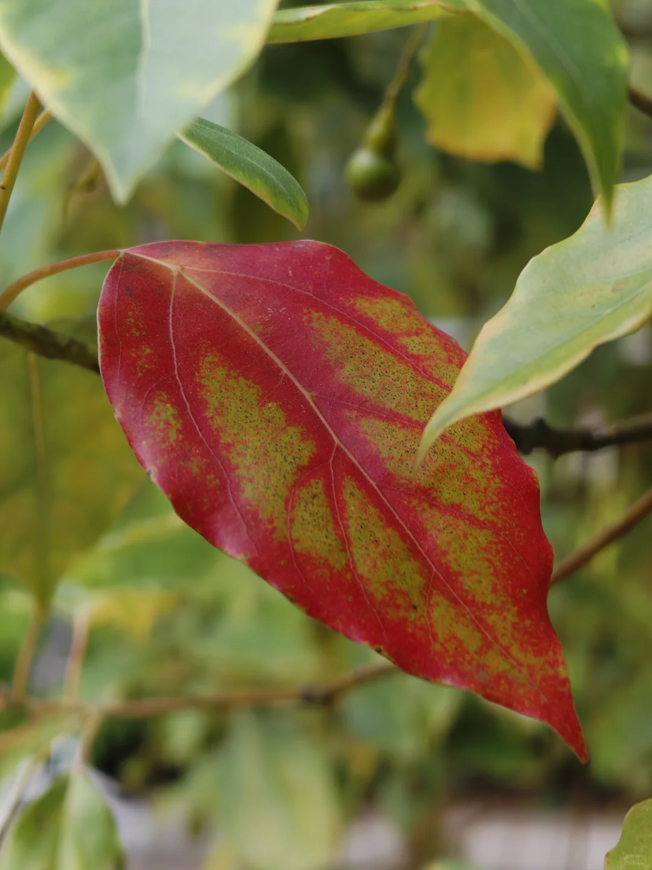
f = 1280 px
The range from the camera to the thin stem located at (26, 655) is 23.0 cm.
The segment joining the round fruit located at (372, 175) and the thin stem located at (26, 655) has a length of 10.5 cm.
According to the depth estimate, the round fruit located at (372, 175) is 21.5 cm from the camera.
